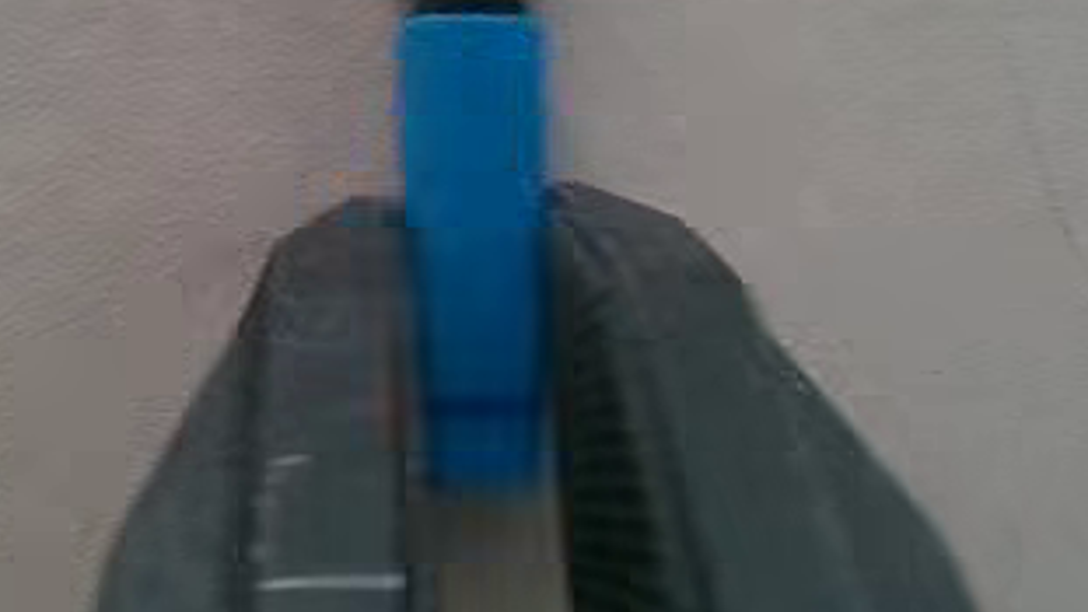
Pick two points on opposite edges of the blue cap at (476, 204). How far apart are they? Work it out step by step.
Physical size ≈ 3.4 cm
Edge pixels: (469, 11), (487, 487)
Apparent size = √((487 - 469)² + (487 - 11)²) = 476 px
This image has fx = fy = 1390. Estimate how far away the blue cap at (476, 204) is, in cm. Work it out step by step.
Distance from the camera = focal length · physical size / apparent size = 1390 · 3.4 / 476 = 9.9 cm
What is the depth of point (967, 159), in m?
0.107
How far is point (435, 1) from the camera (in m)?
0.101
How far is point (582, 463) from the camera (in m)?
0.079
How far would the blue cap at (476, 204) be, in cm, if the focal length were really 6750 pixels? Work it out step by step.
Distance from the camera = focal length · physical size / apparent size = 6750 · 3.4 / 476 = 48.2 cm
